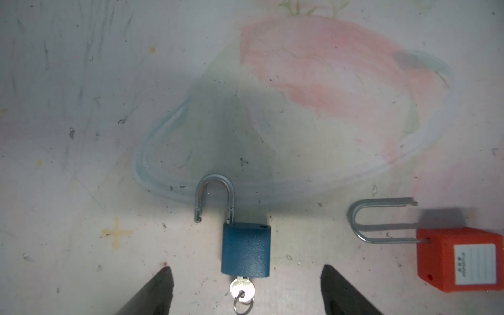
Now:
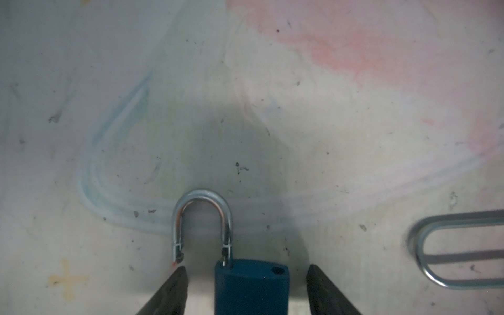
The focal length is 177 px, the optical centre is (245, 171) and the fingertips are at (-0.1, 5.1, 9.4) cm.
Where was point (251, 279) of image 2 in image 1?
[247, 230]
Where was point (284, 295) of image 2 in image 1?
[267, 242]
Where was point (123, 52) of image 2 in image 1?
[173, 83]
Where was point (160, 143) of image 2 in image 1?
[191, 142]
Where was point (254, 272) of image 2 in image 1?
[249, 227]
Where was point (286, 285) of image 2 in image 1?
[268, 235]
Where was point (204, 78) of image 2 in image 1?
[224, 104]
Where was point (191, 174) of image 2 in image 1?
[211, 163]
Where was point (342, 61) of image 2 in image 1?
[308, 101]
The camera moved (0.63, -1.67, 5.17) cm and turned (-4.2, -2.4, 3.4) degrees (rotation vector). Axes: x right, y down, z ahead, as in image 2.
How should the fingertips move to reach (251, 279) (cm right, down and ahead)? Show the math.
Same point in image 1: (247, 230)
Lens distortion: small
Corrected for the turn = (247, 230) rotated by (4.2, 2.4, -3.4) degrees = (257, 216)
Shift in y = 216 - 279 = -63 px
Pixels from centre = 216 - 171 = 45 px
Depth = (focal length · move down - pixels from centre · move ahead) / shift = (177 · (-1.67) - 45 · 5.17) / (-63) = (-295.59 - 232.65) / (-63) = -528.24 / (-63) = 8.4 cm
Right of the camera ≈ 0.3 cm
Down from the camera ≈ 4.8 cm
From the fingertips = (right, down, depth) - fingertips = (0.3, 4.8, 8.4) - (-0.1, 5.1, 9.4) = (0.4, -0.3, -1.0) cm
Would the fingertips close on that exact spot? yes
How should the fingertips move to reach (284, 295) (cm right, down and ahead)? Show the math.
Same point in image 1: (267, 242)
Lens distortion: small
Corrected for the turn = (267, 242) rotated by (4.2, 2.4, -3.4) degrees = (278, 226)
Shift in y = 226 - 295 = -69 px
Pixels from centre = 226 - 171 = 55 px
Depth = (focal length · move down - pixels from centre · move ahead) / shift = (177 · (-1.67) - 55 · 5.17) / (-69) = (-295.59 - 284.35) / (-69) = -579.94 / (-69) = 8.4 cm
Right of the camera ≈ 1.9 cm
Down from the camera ≈ 5.5 cm
From the fingertips = (right, down, depth) - fingertips = (1.9, 5.5, 8.4) - (-0.1, 5.1, 9.4) = (2.0, 0.4, -1.0) cm
Would the fingertips close on that exact spot? yes
